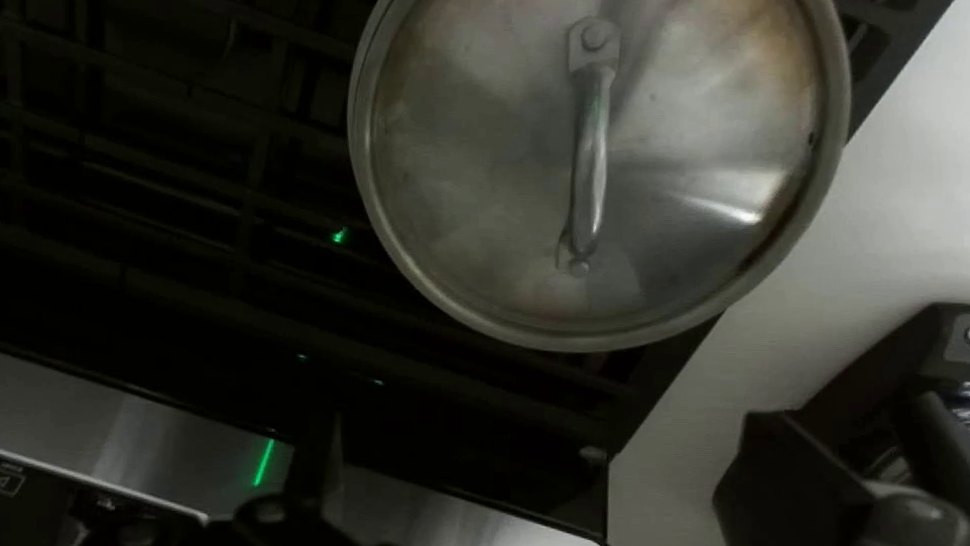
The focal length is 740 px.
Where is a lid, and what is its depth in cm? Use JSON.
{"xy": [596, 122], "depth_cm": 30.2}
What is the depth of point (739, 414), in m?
0.550
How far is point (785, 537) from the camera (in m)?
0.140
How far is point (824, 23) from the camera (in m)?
0.269
